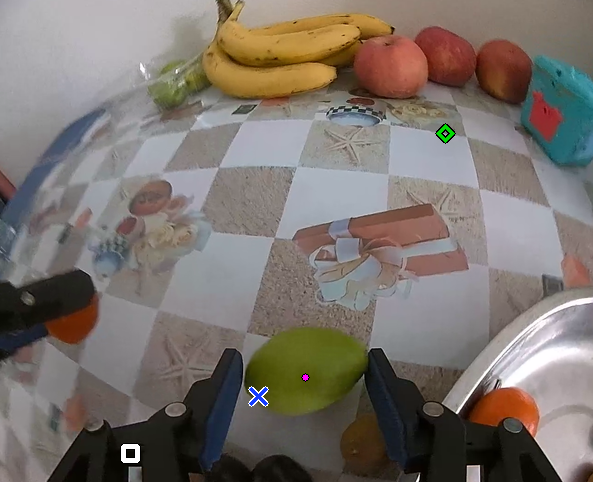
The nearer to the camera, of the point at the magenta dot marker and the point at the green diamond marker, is the point at the magenta dot marker.
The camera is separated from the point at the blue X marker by 104 mm.
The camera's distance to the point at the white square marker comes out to 54 mm.
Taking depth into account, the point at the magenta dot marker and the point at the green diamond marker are 219 mm apart.
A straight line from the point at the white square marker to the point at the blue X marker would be 61 mm long.
